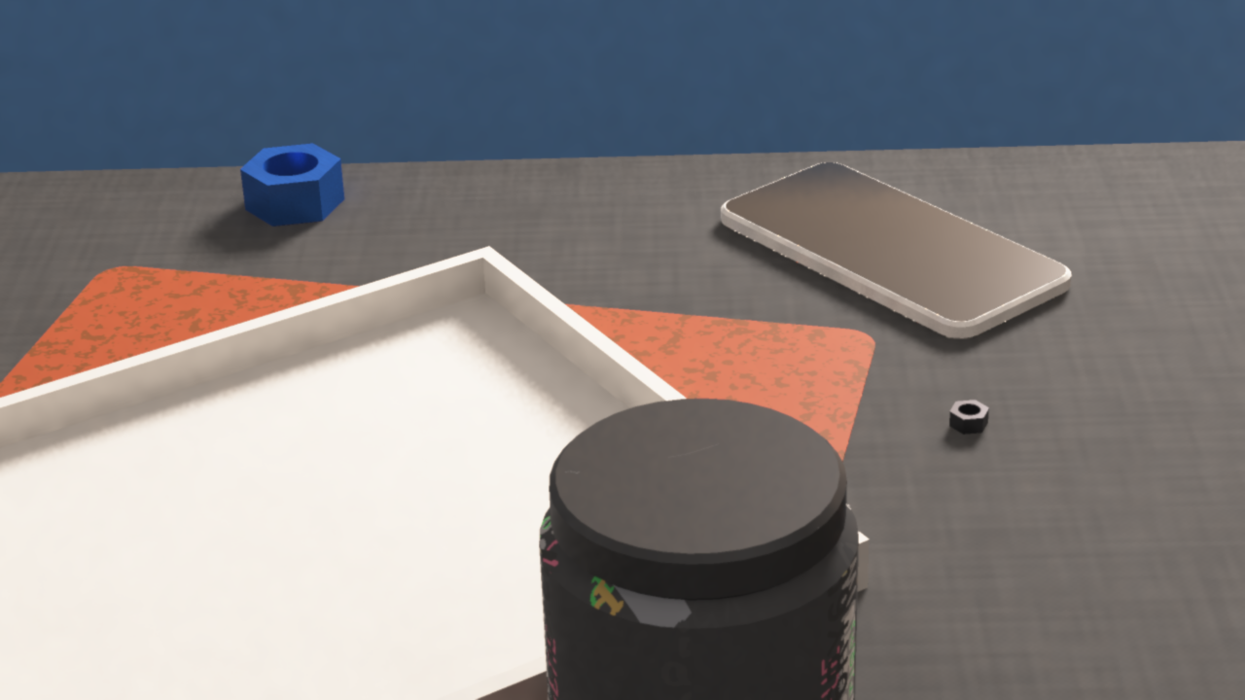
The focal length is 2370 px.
In terms of distance from the camera, does pixel (692, 407) exceed the phone @ (897, 249)? Yes or no? -> No
the depth at the nut @ (969, 417), in centimeters? -> 87.4
Is pixel (352, 438) less than 40 cm away from where the picture was taken? Yes or no? -> No
Give me the range from the camera to the jar @ (699, 558). Report lengths in centimeters. -> 61.4
From the nut @ (969, 417), how far is the phone @ (897, 249), in centimeters? -> 13.2
How far is pixel (1013, 297) from me, looking through this camera, in centimeters? -> 94.9
